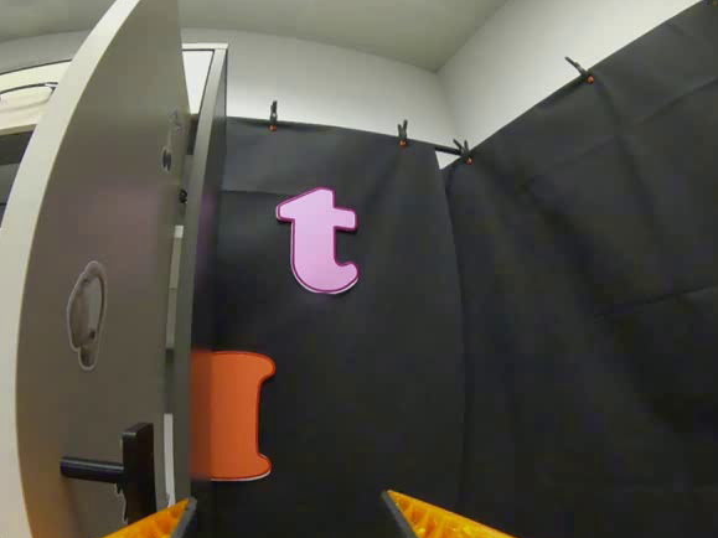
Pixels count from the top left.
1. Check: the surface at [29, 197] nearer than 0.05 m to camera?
No
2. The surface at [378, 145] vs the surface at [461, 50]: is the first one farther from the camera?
No
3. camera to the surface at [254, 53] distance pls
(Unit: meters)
1.60
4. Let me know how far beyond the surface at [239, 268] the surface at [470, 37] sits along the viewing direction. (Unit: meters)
0.89
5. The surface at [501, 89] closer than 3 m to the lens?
Yes
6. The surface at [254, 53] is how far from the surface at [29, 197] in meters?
1.93
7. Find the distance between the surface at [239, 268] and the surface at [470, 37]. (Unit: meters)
1.88
